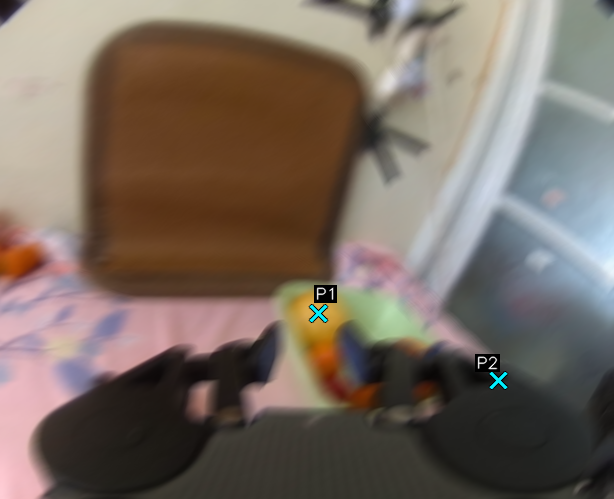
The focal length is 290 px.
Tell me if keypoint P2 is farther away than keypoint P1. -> nope
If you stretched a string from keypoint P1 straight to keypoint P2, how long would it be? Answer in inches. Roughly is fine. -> 8
